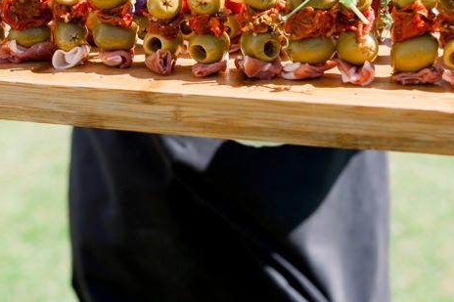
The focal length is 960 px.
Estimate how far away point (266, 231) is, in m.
0.796
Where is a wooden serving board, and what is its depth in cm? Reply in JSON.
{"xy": [218, 106], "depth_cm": 57.9}
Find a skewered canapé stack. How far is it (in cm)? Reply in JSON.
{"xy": [260, 19], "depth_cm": 60.9}
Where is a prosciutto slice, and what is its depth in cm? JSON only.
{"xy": [24, 52], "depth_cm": 66.1}
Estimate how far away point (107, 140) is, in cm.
86.7
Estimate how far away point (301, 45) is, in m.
0.597
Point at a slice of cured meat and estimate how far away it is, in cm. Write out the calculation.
Location: (305, 70)
Endpoints: (282, 72), (334, 65)
Apparent span = sqrt((334 - 282)^2 + (72 - 65)^2) = 52 px
Actual span: about 3.3 cm
Distance from the camera = focal length * actual span / apparent span = 960 * 3.3 / 52 = 60.9 cm
